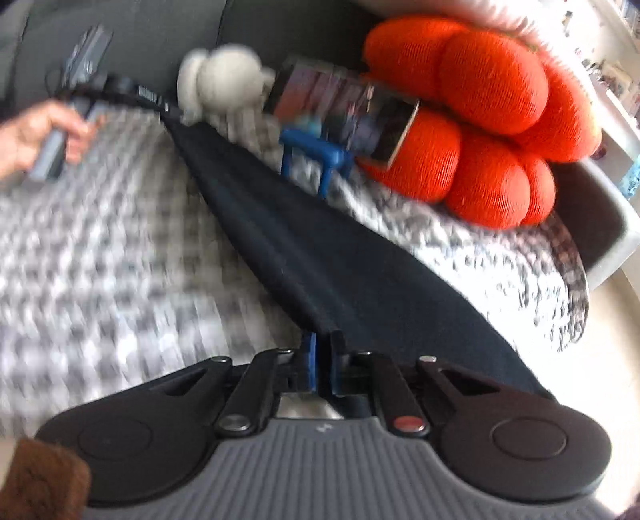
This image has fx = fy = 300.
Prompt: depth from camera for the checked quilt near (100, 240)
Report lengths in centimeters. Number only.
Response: 22.8

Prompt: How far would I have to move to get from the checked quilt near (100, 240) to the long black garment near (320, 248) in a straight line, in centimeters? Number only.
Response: 21.3

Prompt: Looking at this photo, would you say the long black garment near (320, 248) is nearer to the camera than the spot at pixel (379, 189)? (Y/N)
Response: Y

